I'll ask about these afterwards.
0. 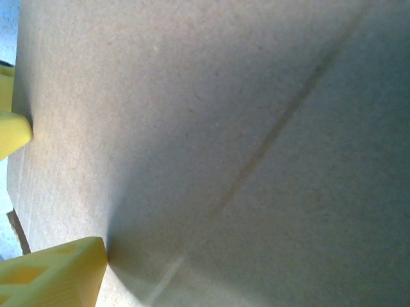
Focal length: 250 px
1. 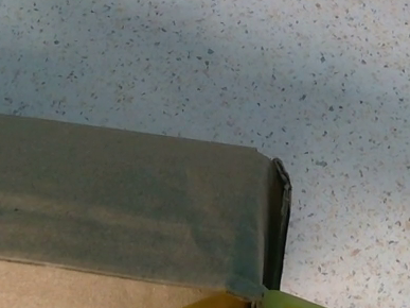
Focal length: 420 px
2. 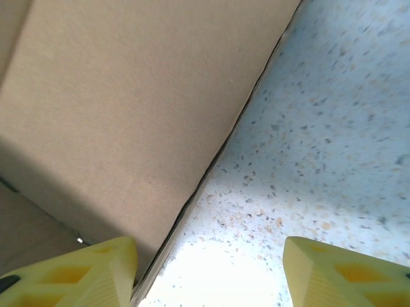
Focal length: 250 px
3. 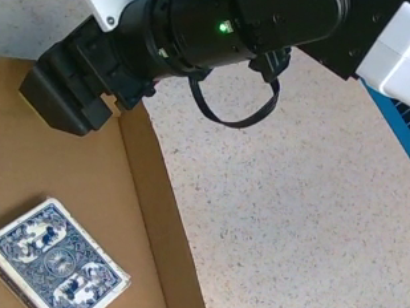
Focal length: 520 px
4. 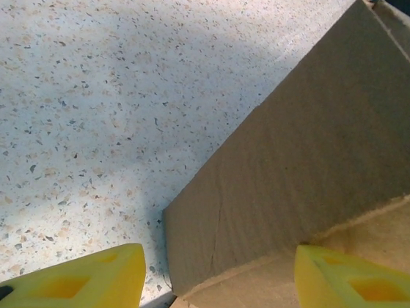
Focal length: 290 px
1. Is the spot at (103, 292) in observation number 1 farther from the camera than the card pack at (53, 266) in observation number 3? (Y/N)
N
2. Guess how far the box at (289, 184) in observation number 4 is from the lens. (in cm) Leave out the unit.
9.7
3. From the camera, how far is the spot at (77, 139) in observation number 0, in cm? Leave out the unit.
10.6
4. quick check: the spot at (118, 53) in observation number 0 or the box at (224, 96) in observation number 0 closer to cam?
box at (224, 96) in observation number 0
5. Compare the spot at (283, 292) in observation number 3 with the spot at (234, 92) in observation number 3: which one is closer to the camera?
spot at (283, 292) in observation number 3
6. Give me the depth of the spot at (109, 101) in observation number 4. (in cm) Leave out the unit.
20.2
